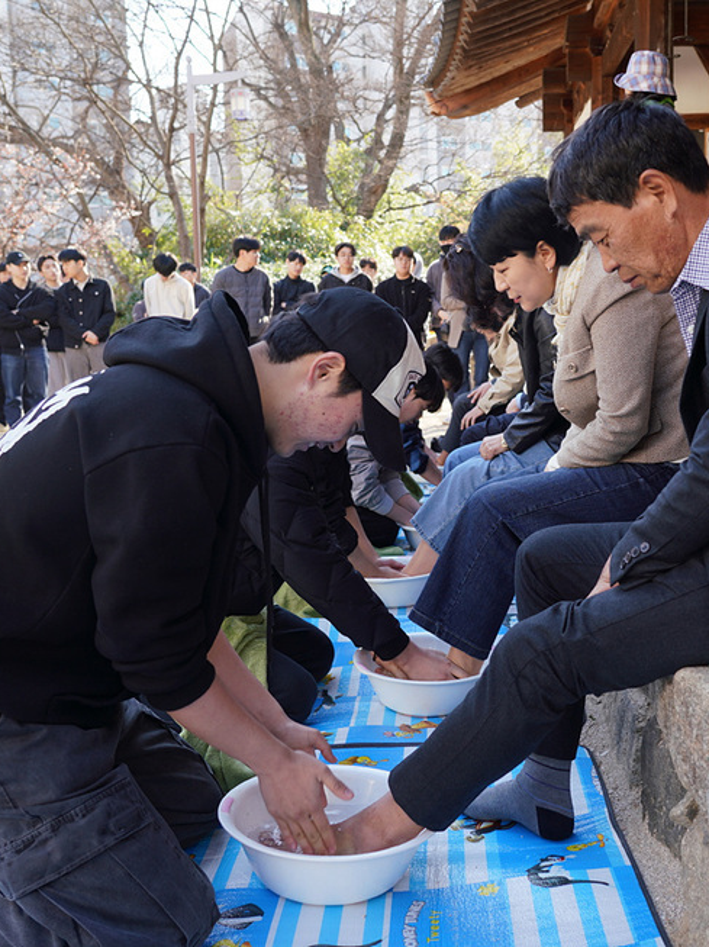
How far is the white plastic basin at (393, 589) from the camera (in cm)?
357.8
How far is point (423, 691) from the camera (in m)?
2.723
